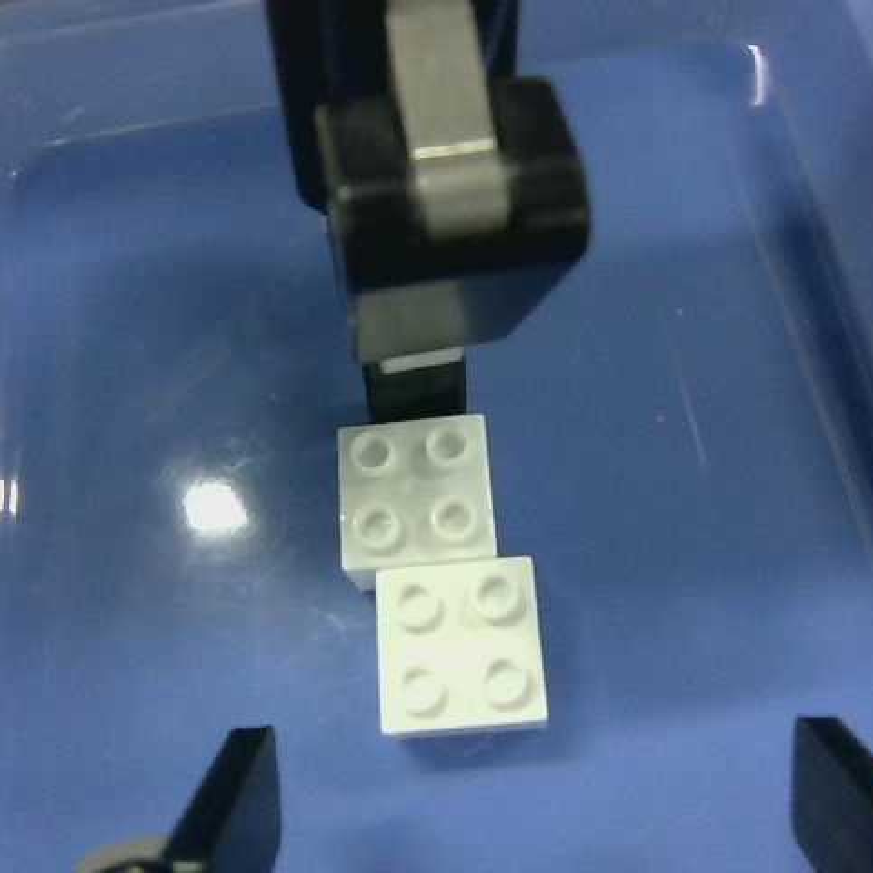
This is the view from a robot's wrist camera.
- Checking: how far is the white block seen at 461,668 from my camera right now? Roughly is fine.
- 6 inches
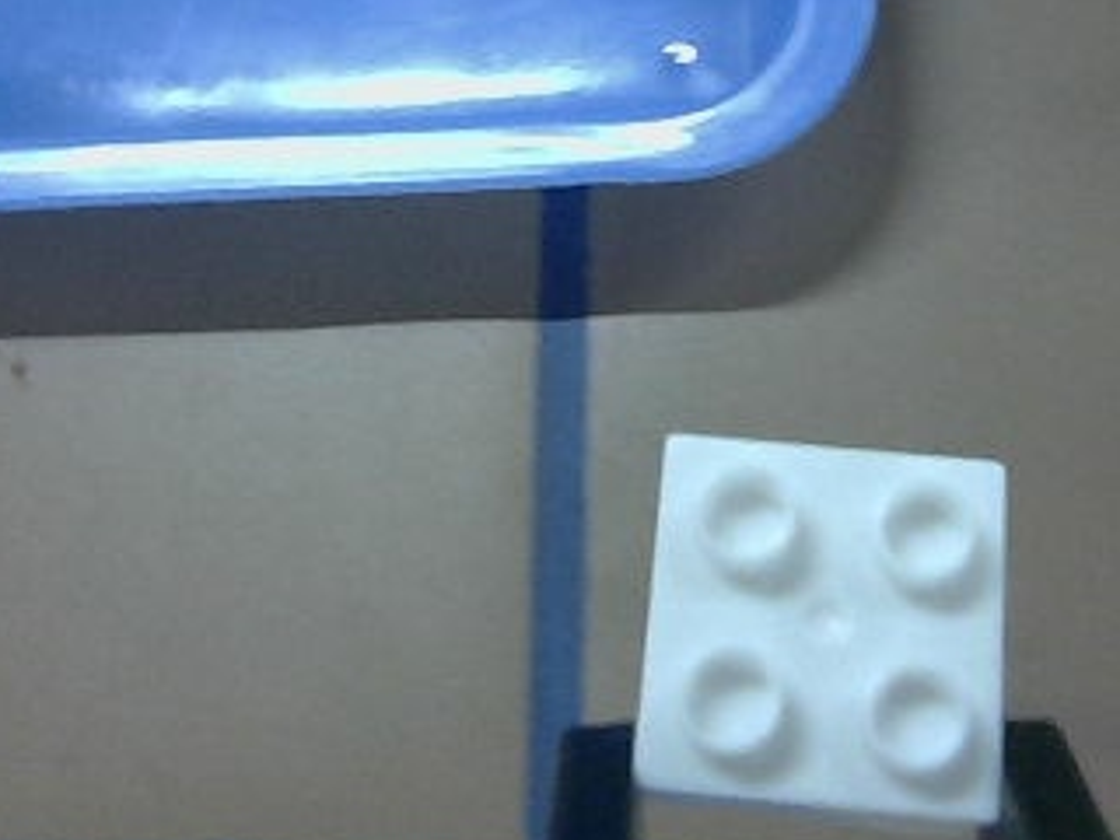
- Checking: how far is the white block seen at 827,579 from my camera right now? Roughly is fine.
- 6 inches
